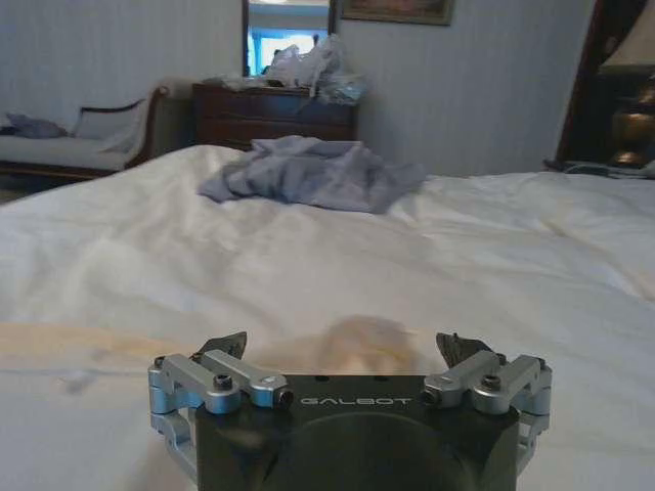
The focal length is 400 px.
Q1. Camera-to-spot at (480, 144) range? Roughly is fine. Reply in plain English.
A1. The distance from the camera to the spot at (480, 144) is 10ft.

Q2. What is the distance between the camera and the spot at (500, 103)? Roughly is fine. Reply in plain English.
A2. In this image, the depth of the spot at (500, 103) is roughly 10ft.

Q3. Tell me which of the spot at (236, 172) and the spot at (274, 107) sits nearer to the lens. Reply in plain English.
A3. Of the spot at (236, 172) and the spot at (274, 107), the one in front from the camera's view is the spot at (236, 172).

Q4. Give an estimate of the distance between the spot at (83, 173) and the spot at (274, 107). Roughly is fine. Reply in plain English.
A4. In the real scene, the spot at (83, 173) and the spot at (274, 107) are separated by 5ft, point to point.

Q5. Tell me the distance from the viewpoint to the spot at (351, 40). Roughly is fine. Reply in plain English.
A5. The range from the camera to the spot at (351, 40) is 10ft.

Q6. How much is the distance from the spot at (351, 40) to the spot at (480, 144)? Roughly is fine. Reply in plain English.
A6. The spot at (351, 40) and the spot at (480, 144) sit about 4ft from each other.

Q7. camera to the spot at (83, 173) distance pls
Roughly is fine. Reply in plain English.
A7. The spot at (83, 173) is at a depth of 9ft.

